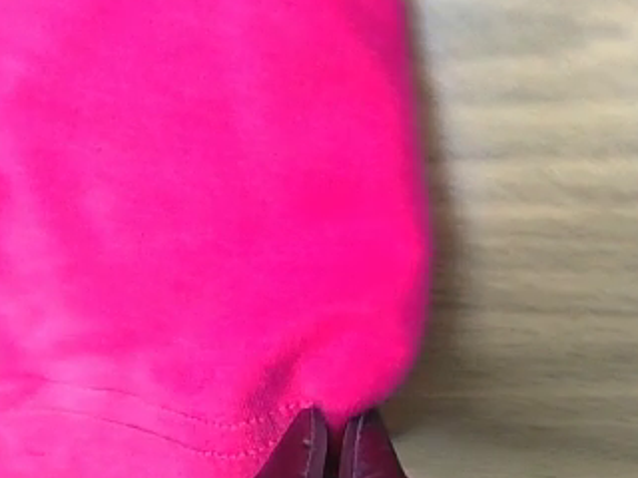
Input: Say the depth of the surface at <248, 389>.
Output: 15.4 centimeters
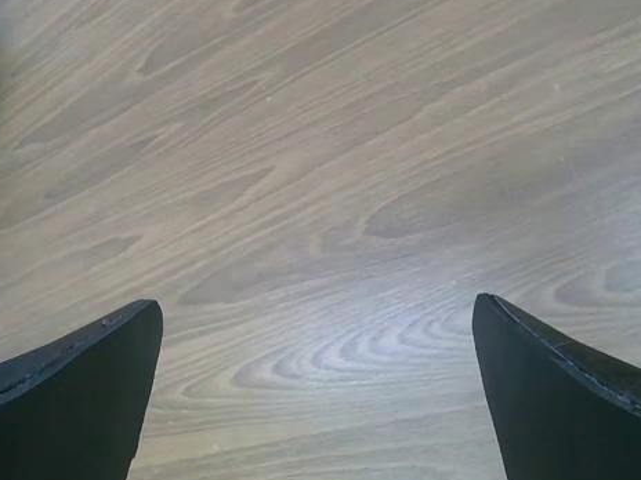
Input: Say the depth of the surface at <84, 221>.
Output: 48.2 centimeters
